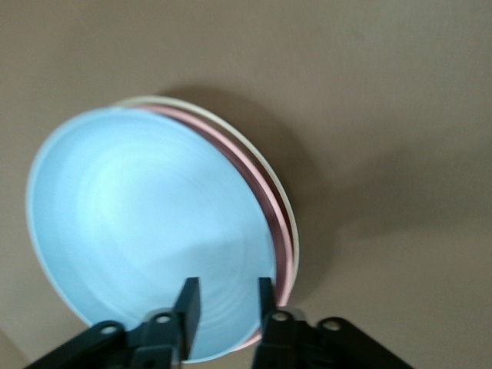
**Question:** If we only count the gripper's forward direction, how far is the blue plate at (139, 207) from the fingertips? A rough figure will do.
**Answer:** 7 cm

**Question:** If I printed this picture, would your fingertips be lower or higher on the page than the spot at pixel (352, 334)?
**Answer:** higher

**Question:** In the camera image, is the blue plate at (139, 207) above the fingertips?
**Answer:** yes

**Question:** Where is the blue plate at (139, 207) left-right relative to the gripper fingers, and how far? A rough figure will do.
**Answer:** 7 cm to the left

